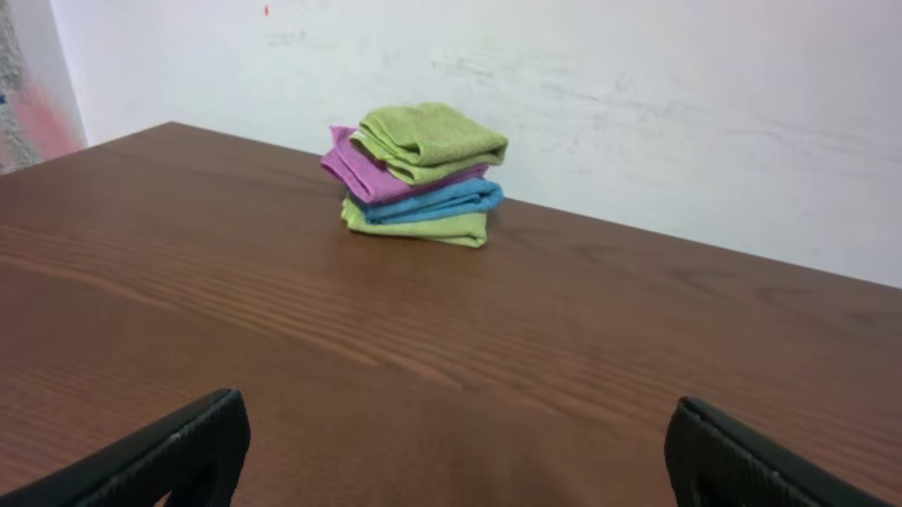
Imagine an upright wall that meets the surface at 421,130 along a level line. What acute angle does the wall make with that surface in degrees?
78

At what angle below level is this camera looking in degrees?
31

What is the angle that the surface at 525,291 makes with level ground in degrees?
0

